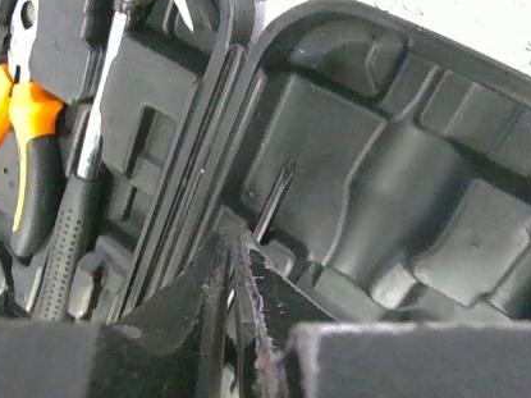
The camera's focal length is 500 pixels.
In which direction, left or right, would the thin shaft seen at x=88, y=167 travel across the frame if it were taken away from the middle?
left

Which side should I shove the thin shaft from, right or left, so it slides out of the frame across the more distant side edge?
left

